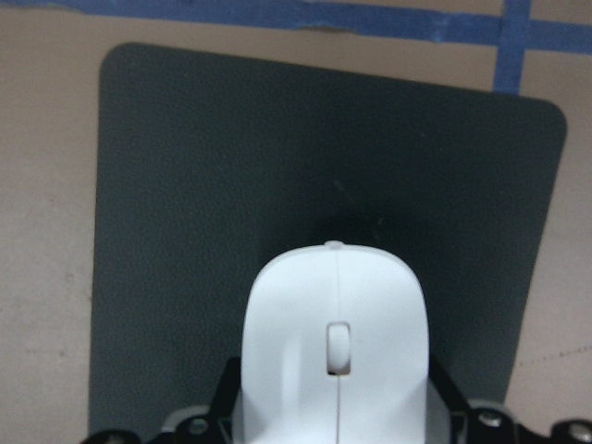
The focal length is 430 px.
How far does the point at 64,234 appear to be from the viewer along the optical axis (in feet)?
0.510

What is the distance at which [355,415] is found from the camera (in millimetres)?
131

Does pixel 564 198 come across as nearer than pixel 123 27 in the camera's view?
No

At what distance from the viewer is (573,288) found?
0.172m

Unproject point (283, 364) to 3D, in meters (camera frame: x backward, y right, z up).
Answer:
(-0.128, -0.005, -0.044)

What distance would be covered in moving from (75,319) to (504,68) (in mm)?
184

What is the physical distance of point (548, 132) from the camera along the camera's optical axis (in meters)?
0.159

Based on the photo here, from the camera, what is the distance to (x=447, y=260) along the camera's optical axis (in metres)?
0.166

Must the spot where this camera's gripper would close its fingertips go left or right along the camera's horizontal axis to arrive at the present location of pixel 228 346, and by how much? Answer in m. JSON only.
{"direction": "left", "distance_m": 0.039}

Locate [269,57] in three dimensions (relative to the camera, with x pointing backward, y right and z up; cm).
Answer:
(-14.9, -1.1, 5.6)

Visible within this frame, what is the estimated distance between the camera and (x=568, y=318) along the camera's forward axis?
0.175m

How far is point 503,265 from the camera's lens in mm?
168

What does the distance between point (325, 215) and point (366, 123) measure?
37mm

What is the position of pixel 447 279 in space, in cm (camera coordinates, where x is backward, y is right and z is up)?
(-16.8, 5.7, -2.4)

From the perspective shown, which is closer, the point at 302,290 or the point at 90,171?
the point at 302,290

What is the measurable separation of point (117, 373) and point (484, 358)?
147 millimetres

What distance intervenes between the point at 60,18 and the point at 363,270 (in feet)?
0.424

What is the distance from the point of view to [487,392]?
0.587ft

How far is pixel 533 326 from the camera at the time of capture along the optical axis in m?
0.174

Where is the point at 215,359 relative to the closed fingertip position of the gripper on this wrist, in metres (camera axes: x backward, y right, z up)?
(-0.009, -0.045, 0.005)

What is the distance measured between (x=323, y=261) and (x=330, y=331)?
2.1 cm

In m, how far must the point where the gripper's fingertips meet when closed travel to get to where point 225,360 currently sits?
0.042

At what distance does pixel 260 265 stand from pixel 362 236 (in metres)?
0.040

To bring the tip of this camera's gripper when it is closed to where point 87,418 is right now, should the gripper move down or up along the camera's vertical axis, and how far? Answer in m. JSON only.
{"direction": "down", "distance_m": 0.020}
